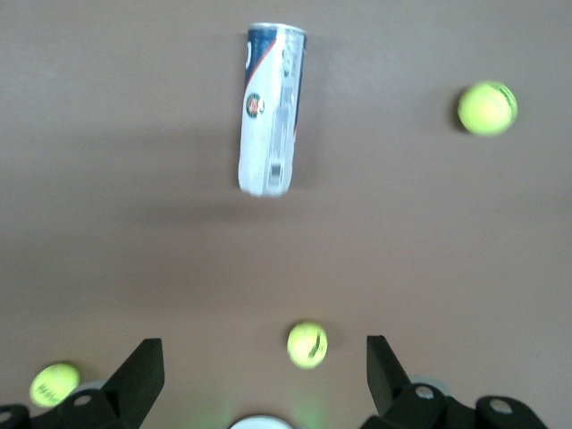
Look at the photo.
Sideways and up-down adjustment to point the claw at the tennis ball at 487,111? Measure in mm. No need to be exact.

Right: 273 millimeters, up: 162 millimeters.

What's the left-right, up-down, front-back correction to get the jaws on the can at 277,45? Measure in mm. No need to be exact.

Right: 1 millimeter, up: 232 millimeters, forward: 272 millimeters.

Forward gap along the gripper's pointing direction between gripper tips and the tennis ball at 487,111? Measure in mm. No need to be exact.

Approx. 301 millimeters.

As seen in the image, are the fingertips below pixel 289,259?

Yes.

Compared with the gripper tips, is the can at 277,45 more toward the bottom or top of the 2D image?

The can at 277,45 is closer to the top edge than the gripper tips.

